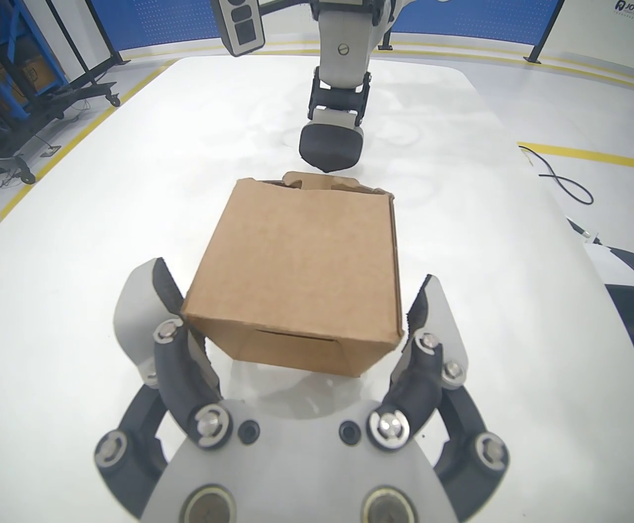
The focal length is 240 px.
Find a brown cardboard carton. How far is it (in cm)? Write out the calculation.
Position in the image: (295, 282)
Opposite edges: (203, 257), (399, 284)
Span in pixels = √((399 − 203)² + (284 − 257)²) = 198 px
True span ≈ 8.3 cm
Distance from the camera = focal length × true span ÷ span in pixels = 240 × 8.3 ÷ 198 = 10.1 cm
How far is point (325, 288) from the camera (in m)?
0.09
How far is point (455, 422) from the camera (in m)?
0.07
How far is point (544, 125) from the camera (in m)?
1.42
